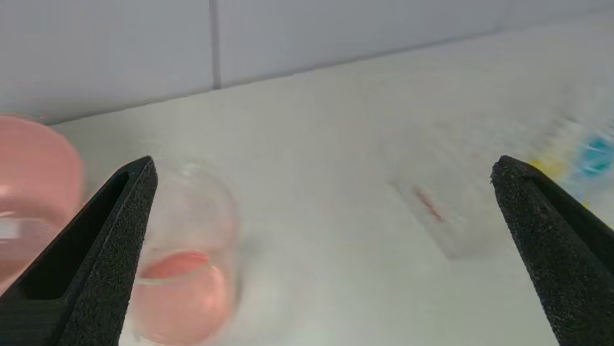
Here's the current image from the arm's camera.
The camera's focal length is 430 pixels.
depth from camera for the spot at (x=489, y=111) 18.8 inches
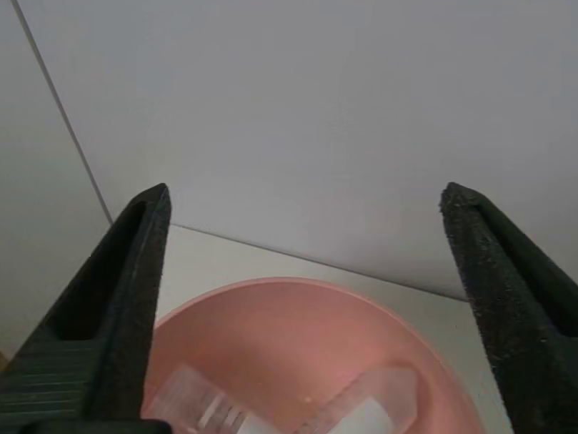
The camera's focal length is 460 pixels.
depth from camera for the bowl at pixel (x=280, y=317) 9.0 inches
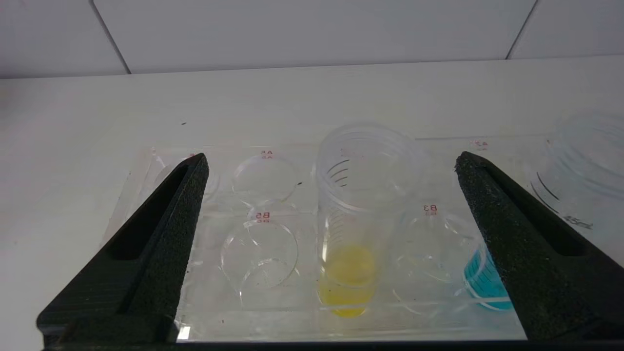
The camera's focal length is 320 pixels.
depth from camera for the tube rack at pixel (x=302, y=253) 7.9 inches
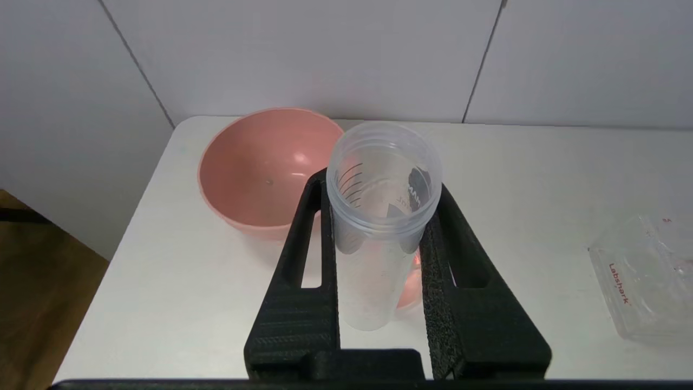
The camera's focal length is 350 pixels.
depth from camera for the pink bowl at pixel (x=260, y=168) 15.7 inches
